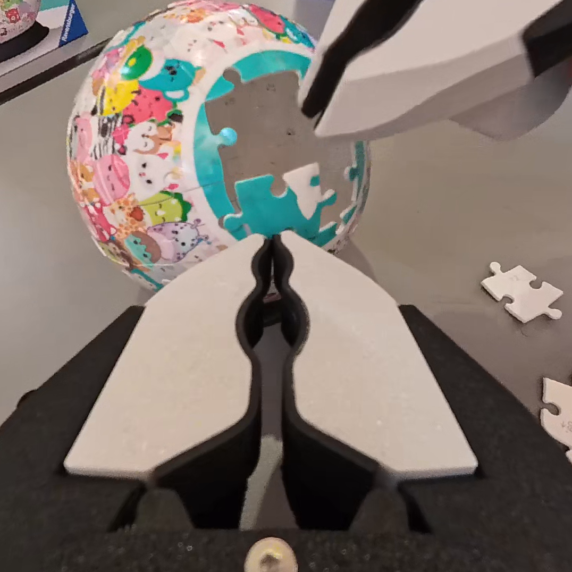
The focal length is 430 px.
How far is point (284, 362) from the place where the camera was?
21.2cm

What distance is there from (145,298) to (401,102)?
0.596ft

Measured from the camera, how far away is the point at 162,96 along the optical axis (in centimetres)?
13.0

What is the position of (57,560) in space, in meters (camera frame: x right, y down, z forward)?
(-0.027, 0.031, 0.050)

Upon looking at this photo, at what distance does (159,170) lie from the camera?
0.434ft

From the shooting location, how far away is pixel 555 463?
0.066m

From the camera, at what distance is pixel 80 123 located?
0.479ft

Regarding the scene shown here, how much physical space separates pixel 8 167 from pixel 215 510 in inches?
11.67

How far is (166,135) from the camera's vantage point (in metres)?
0.130

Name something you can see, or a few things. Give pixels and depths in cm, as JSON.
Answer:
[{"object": "puzzle ball", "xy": [153, 140], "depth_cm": 13.1}]

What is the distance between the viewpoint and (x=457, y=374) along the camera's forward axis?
0.262 feet

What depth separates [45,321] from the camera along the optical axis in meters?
0.237

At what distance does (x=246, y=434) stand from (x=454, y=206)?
0.757 ft

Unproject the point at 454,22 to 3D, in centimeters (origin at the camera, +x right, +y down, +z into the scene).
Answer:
(3.7, -5.9, 9.3)
